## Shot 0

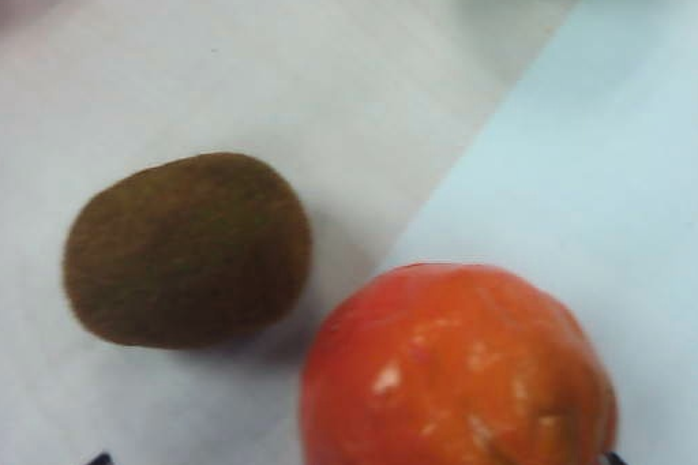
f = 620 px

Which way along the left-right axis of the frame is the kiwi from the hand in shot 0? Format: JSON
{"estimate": "left"}
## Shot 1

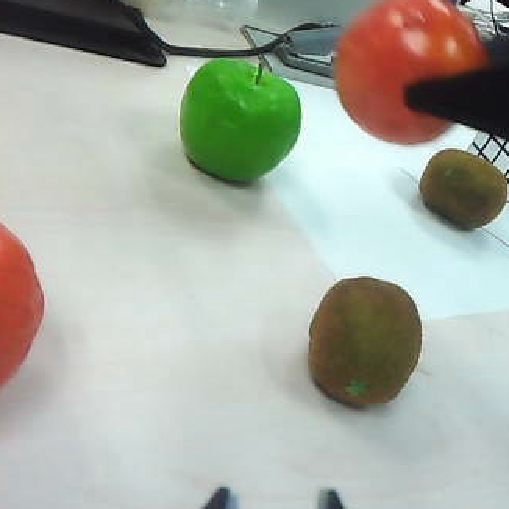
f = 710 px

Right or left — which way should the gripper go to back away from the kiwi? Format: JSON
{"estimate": "left"}
